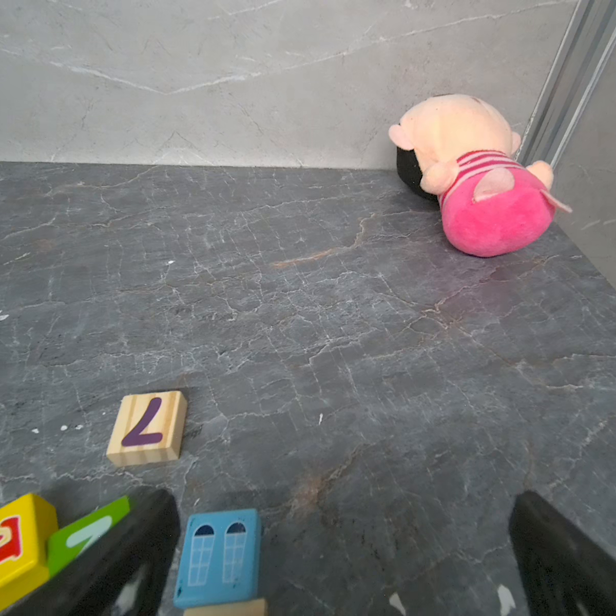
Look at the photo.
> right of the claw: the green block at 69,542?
No
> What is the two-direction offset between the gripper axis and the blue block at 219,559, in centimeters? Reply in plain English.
The alignment correction needed for the blue block at 219,559 in the tool frame is 5.2 cm to the left and 5.6 cm down.
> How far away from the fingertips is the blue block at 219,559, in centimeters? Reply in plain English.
Right now, the blue block at 219,559 is 7.9 cm from the gripper tips.
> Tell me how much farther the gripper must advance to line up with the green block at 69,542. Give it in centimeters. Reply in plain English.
The forward distance from the fingertips along the tool axis to the green block at 69,542 is 2.2 cm.
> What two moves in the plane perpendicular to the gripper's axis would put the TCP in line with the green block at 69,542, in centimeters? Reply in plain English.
The sideways and vertical offset from the gripper's axis to the green block at 69,542 is 11.5 cm to the left and 5.4 cm down.
